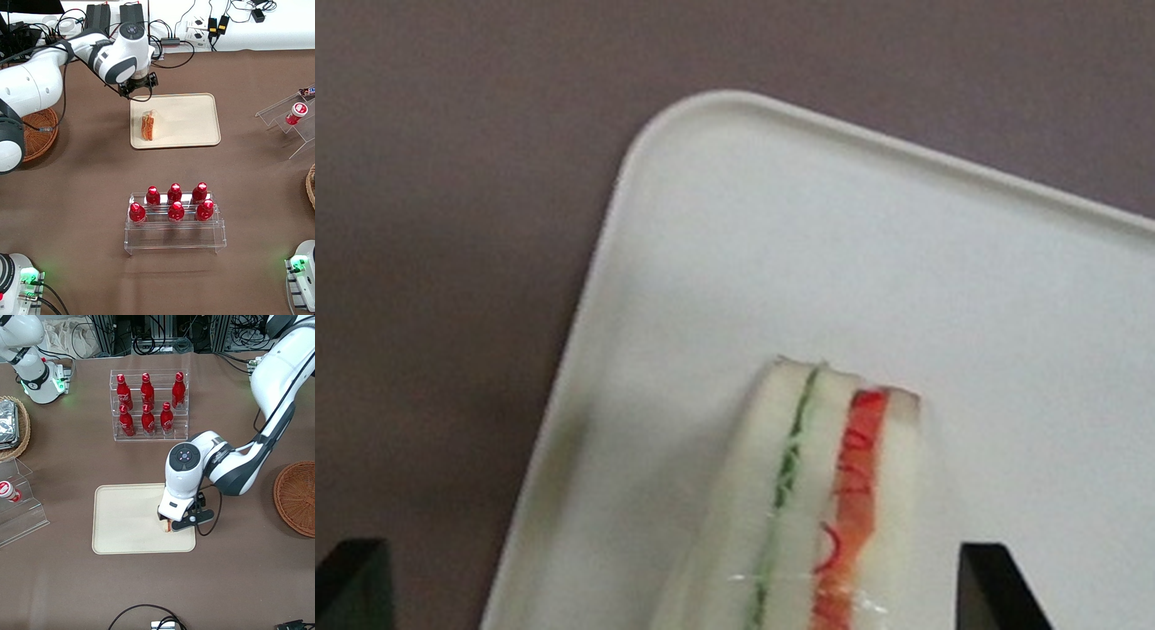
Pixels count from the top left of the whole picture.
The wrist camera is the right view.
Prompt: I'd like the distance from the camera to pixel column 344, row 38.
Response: 0.297 meters

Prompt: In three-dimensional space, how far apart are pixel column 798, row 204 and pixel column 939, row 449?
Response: 0.090 meters

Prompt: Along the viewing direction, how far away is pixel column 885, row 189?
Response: 0.301 meters

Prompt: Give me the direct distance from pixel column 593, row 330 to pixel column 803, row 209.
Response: 0.076 meters

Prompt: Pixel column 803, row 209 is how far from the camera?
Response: 0.301 meters

